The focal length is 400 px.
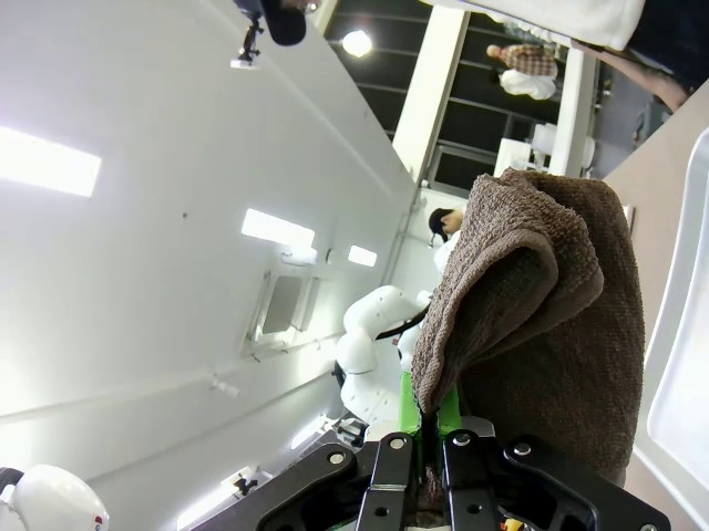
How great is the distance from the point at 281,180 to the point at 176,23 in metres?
1.469

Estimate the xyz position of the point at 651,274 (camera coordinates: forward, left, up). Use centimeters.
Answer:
(44.7, -41.7, 0.4)

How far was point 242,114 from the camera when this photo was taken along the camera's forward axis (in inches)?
89.60

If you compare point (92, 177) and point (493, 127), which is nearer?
point (92, 177)

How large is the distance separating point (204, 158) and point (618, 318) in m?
2.293

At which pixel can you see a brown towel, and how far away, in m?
[543, 278], 0.102 m

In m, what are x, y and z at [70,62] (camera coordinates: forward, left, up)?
(1.168, 1.105, 0.856)

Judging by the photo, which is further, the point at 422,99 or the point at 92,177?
the point at 422,99

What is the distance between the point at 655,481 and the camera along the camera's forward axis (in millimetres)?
268

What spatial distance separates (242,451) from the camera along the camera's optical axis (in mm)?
3339

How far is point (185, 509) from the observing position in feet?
8.726

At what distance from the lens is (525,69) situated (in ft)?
14.060

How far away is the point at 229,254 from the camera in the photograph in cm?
258.6

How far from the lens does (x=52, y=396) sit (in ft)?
4.892

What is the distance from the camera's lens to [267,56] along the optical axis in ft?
7.513

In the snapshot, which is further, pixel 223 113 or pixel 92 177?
pixel 223 113

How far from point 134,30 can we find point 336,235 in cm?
285.0

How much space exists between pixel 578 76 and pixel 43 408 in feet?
10.063
